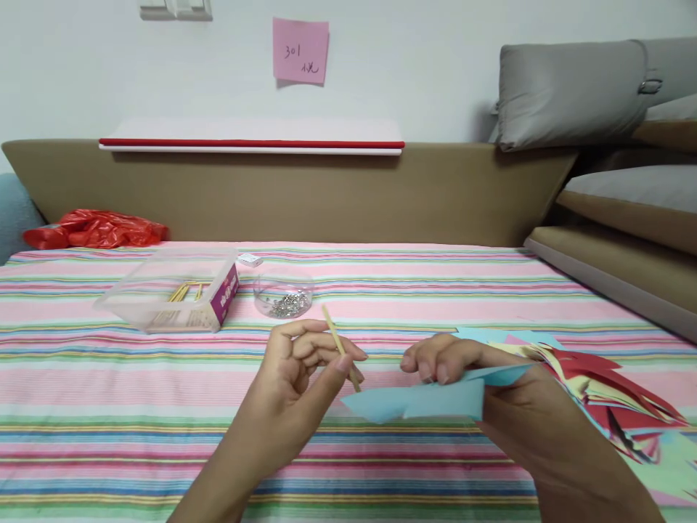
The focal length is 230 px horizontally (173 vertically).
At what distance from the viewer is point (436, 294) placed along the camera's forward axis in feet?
1.75

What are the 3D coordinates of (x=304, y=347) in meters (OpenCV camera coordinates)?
(-0.037, 0.094, 0.188)

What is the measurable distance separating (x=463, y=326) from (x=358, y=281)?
0.746 feet

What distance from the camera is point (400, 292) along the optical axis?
1.730ft

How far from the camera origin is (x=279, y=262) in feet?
1.93

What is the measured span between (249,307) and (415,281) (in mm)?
382

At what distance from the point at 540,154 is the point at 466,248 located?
0.35 meters

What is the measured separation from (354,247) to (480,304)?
0.35m

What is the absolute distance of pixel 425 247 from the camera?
2.417 feet

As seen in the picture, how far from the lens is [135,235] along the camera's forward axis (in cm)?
61.4

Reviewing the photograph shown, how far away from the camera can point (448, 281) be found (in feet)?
1.93

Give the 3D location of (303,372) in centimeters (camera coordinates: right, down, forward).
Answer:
(-3.9, 12.6, 19.4)

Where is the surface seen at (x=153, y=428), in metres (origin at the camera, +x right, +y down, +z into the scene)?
(-0.228, 0.261, 0.239)

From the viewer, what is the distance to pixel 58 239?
56.7cm

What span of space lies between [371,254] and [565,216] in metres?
0.63

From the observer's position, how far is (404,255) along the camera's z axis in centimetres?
68.8

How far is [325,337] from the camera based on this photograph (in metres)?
0.19
